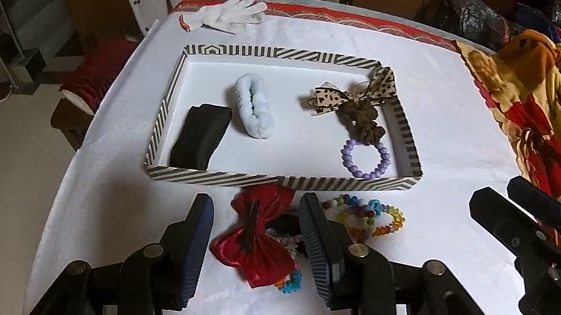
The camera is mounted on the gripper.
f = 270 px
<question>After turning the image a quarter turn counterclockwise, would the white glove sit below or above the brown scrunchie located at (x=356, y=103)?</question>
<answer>Below</answer>
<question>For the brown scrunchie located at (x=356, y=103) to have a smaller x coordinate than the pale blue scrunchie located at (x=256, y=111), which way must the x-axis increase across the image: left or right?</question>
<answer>Left</answer>
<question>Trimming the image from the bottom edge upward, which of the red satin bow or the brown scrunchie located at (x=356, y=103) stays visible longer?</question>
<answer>The brown scrunchie</answer>
